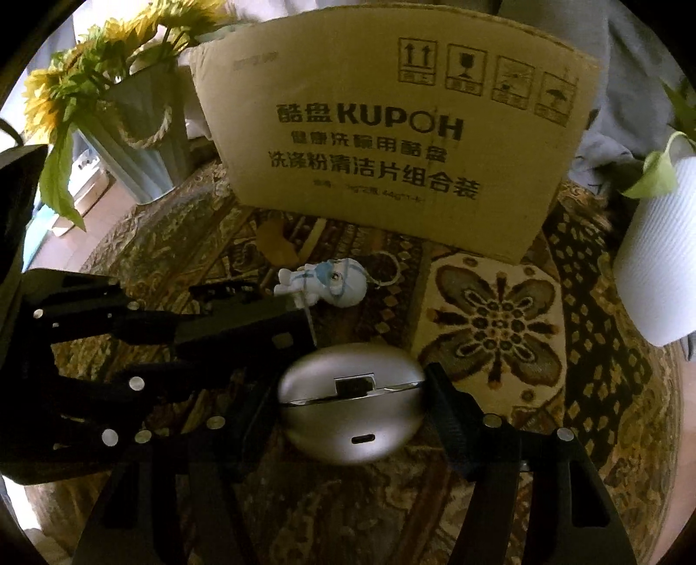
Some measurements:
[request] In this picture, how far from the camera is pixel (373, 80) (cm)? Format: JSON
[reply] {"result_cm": 9.5}
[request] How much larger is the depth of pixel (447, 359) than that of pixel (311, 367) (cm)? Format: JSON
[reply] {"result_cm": 3.6}
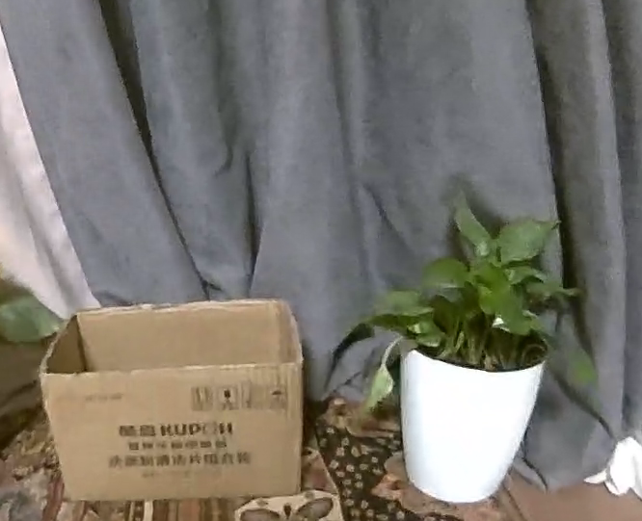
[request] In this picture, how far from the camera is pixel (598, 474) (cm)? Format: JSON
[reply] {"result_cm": 57.4}
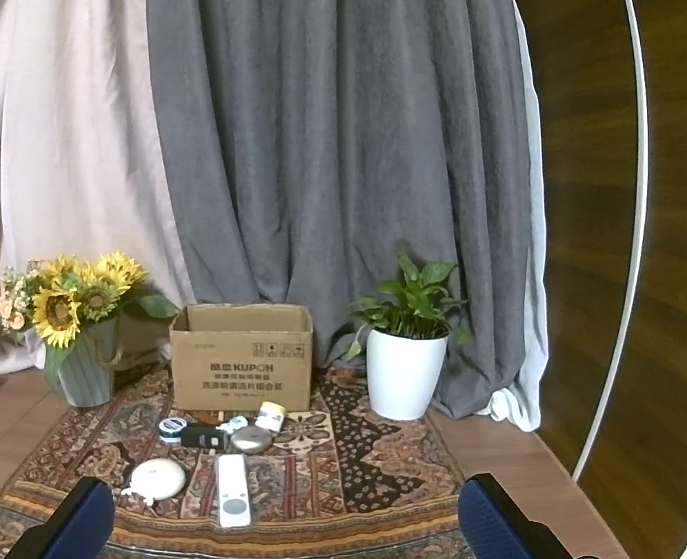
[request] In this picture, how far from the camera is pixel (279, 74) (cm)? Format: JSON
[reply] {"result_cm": 73.0}
